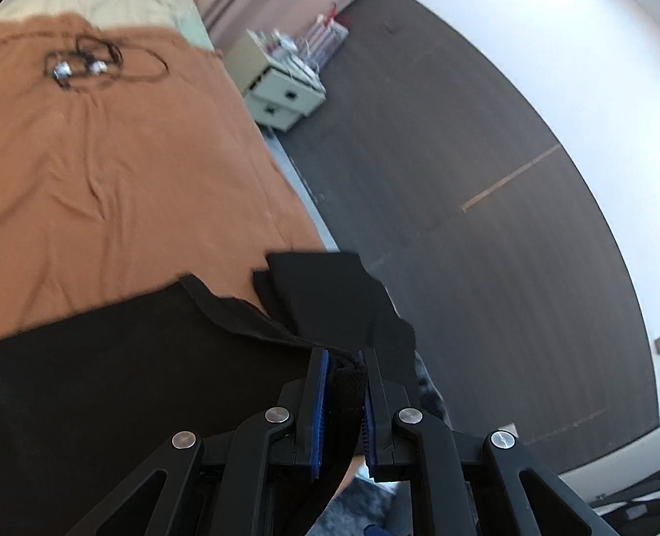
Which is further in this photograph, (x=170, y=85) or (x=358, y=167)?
(x=358, y=167)

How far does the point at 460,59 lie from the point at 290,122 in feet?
2.892

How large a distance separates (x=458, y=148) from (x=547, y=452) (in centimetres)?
146.6

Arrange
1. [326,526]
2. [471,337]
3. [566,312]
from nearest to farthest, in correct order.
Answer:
[326,526]
[566,312]
[471,337]

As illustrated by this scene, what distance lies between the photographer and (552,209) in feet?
2.940

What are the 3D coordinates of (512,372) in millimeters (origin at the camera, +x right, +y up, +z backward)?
(769, -439, -1051)

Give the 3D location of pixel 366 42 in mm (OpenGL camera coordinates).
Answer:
(168, 1107, -1168)

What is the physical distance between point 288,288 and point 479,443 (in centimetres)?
32.8

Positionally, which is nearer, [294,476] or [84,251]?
[294,476]

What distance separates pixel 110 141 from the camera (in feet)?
1.015

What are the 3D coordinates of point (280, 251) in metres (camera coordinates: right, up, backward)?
(-0.067, 0.022, -0.406)

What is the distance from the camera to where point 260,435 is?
0.066m

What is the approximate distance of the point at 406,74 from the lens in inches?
43.65

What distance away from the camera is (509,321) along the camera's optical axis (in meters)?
1.040

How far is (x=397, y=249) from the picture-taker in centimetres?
126.0

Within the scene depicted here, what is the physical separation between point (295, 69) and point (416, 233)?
92.3cm

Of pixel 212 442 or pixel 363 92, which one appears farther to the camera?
pixel 363 92

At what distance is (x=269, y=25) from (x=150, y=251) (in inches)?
52.49

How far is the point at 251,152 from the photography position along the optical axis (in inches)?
21.23

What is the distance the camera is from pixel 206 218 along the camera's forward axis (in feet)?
1.332

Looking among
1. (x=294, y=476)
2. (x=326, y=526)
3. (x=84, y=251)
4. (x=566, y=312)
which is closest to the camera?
(x=294, y=476)

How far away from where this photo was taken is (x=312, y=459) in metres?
0.062

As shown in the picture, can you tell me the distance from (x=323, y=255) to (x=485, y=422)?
1236mm
